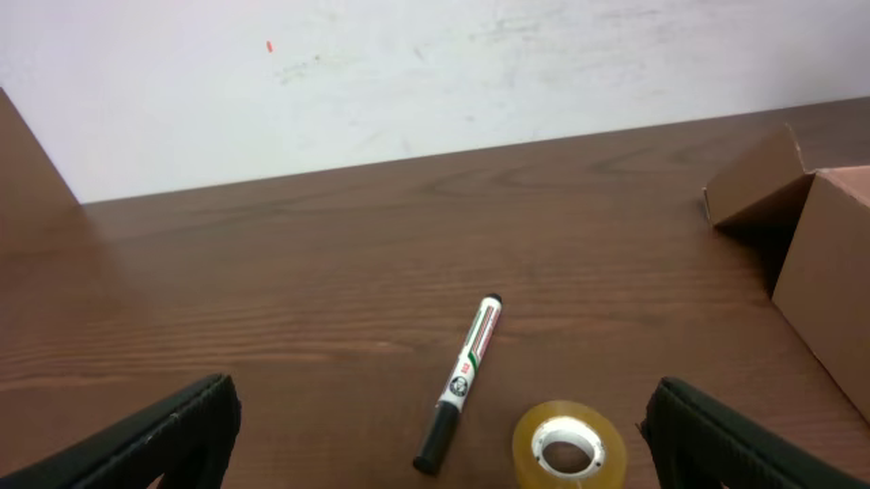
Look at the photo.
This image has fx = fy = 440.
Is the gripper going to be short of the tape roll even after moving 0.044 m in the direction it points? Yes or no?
Yes.
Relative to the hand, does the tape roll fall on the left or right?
I'm going with right.
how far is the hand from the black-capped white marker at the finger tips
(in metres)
Estimated at 0.173 m.
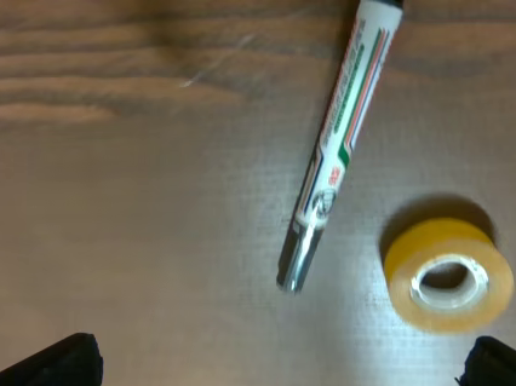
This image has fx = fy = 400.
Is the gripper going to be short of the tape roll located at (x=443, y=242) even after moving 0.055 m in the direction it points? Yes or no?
Yes.
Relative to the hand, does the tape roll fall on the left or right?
I'm going with right.
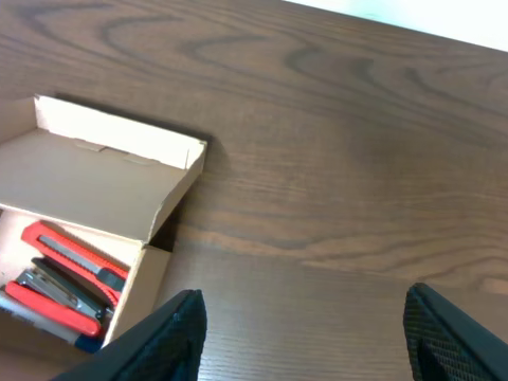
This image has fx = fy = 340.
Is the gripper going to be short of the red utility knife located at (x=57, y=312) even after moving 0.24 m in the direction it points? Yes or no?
No.
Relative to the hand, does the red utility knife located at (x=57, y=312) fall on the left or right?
I'm going with left.
